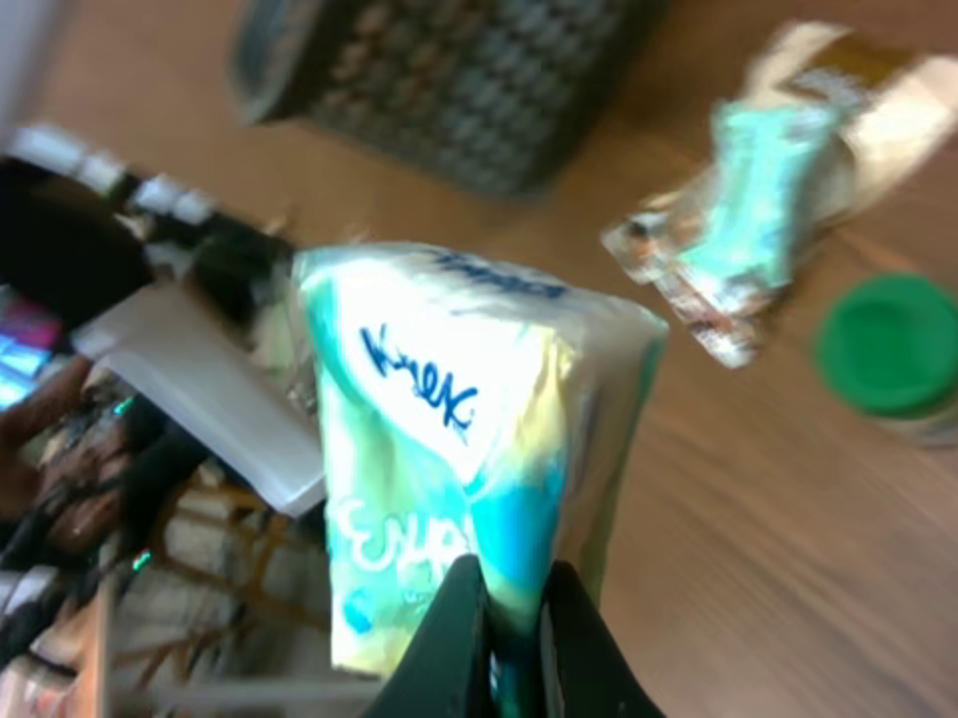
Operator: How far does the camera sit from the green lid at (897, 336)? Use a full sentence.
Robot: In camera coordinates, the green lid at (897, 336) has a depth of 286 mm.
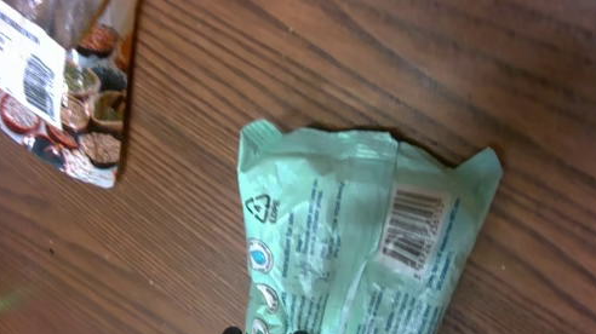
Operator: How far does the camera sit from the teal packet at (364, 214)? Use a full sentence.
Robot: In camera coordinates, the teal packet at (364, 214) has a depth of 122 mm.
